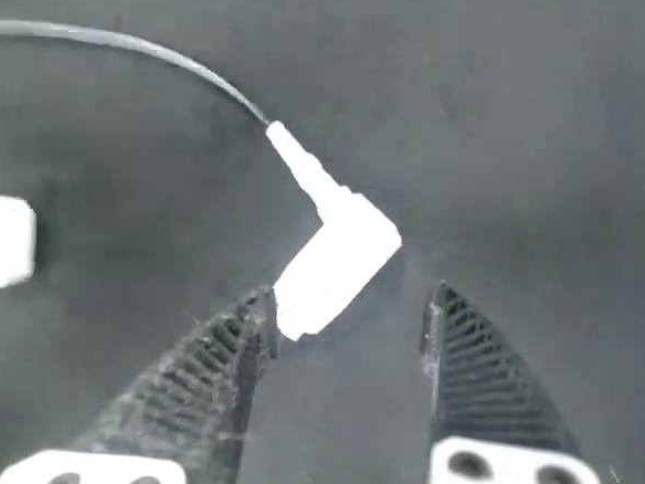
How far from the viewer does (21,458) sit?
0.684ft

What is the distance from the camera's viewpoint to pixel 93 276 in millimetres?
199

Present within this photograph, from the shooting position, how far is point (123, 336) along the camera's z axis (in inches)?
7.98

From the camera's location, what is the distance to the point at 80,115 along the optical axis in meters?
0.190

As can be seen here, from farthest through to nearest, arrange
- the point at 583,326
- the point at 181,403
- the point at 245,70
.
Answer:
the point at 583,326, the point at 245,70, the point at 181,403

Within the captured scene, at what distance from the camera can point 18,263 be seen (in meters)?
0.190

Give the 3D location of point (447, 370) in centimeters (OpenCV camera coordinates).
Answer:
(2.4, 2.5, 9.9)

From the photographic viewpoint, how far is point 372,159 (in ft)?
0.648

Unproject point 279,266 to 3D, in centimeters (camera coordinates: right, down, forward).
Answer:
(-1.7, 1.0, 20.1)

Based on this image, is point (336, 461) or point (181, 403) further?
point (336, 461)

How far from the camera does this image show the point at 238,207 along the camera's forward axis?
0.197 meters

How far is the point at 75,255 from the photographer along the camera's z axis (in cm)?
19.7

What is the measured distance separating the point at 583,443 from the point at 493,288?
80mm

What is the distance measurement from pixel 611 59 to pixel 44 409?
0.266 metres

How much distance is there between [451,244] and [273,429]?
10.6 centimetres

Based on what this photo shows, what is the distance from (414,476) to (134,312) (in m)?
0.137

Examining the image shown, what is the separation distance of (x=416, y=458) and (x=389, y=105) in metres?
0.147

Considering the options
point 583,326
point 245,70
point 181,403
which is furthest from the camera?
point 583,326

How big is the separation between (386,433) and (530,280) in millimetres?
88

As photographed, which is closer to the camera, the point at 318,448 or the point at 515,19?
the point at 515,19

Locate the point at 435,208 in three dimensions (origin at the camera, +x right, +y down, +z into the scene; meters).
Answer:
(0.045, -0.013, 0.201)

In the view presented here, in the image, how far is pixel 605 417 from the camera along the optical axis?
0.218m

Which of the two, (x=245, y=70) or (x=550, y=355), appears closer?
(x=245, y=70)
